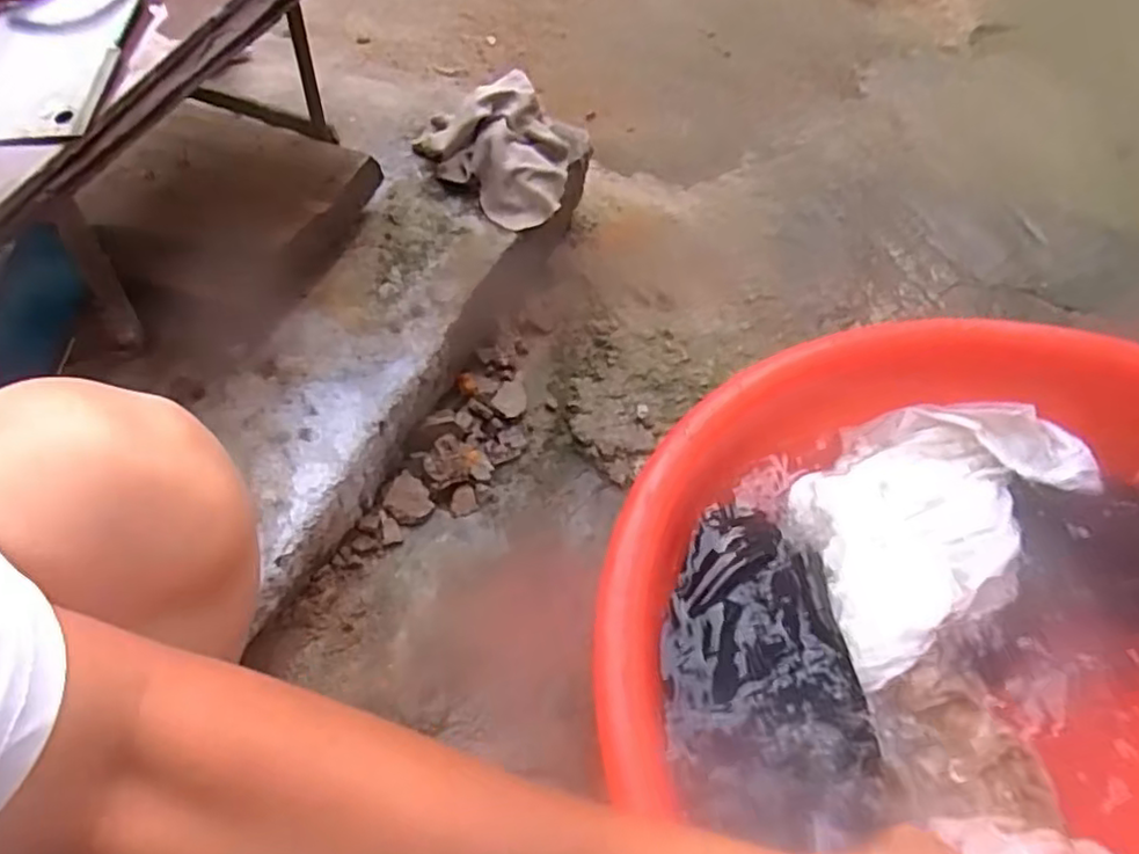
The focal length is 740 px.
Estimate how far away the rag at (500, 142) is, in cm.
80.8
